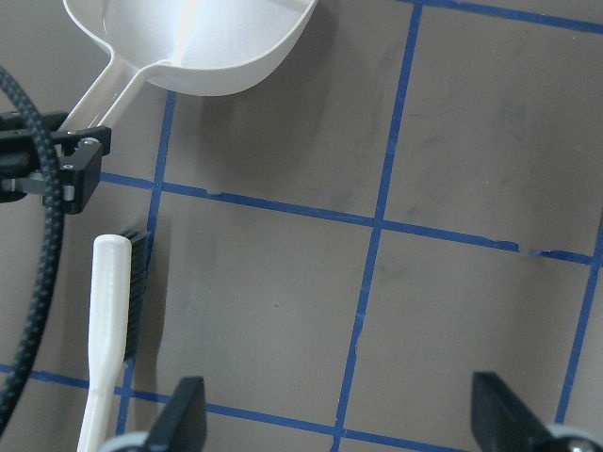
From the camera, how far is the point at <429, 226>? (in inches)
About 18.5 in.
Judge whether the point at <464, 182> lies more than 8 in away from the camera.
yes
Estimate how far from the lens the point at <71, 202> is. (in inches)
The depth is 10.7 in.
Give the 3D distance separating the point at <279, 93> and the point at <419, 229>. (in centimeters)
approx 21.0 cm
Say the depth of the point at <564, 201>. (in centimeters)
Around 46.3 cm.
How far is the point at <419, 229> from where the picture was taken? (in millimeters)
That's 471 mm.
